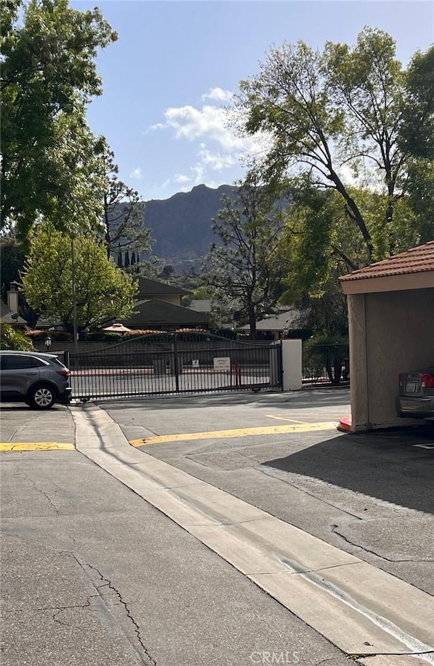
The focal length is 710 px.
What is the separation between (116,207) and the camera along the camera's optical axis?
70.1 meters

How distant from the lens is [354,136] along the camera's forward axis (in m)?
31.3

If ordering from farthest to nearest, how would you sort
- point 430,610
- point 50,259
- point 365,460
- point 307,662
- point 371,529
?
point 50,259, point 365,460, point 371,529, point 430,610, point 307,662

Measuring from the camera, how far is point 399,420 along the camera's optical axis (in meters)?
13.2

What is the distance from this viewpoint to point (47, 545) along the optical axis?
6.36 m

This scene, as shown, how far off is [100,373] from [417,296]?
1214 cm

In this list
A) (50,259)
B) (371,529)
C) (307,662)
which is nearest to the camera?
(307,662)

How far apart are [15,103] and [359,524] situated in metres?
16.1

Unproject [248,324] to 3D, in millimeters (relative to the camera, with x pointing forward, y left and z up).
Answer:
(59469, -2630, 707)

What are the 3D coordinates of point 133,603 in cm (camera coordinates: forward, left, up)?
(504, 59, -191)

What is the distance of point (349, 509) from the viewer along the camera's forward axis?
758 centimetres

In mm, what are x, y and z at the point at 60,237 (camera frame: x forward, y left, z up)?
(47719, 10506, 6376)

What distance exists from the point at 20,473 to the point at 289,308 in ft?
186

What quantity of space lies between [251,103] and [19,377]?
1833 cm

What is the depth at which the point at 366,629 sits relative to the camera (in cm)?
471

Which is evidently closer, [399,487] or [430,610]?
[430,610]

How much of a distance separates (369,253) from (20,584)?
28.4 metres

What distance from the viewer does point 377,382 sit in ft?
42.7

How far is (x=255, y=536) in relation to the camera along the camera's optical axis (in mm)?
6824

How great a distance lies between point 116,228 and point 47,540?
68.1m

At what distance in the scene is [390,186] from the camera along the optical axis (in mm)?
31516

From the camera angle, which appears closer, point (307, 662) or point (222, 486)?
point (307, 662)
